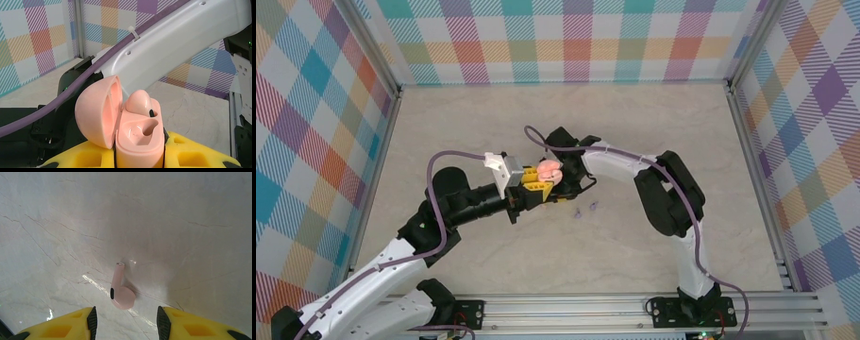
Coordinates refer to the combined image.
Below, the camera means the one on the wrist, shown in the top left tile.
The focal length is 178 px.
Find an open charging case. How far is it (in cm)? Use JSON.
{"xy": [137, 148], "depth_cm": 6.6}
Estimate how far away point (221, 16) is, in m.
0.188
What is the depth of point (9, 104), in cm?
55.7
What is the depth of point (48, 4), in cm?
70.0
